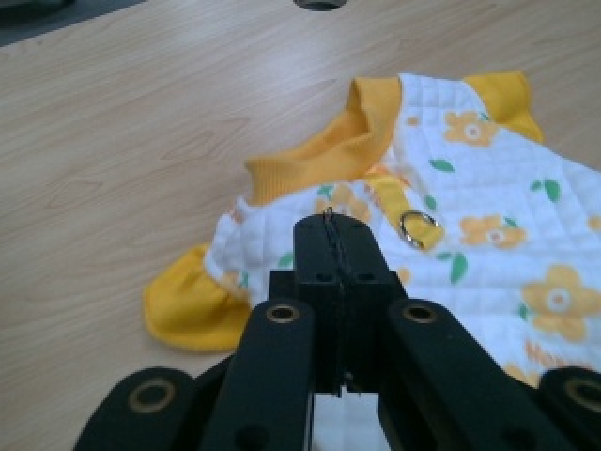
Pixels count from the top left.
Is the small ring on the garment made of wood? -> No, it looks like metal.
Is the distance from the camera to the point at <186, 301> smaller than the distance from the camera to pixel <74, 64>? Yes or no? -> yes
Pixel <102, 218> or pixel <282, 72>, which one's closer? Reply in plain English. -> Pixel <102, 218> is nearer the lens.
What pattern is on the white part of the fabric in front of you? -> It has a print of yellow-orange flowers and green leaves.
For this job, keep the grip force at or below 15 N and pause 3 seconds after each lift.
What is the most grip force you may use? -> The most grip force I may use is 15 N.
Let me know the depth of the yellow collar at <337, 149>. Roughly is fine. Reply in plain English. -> It's about 215 mm away.
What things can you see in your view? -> A small garment, a wooden-looking table and a black gripper.
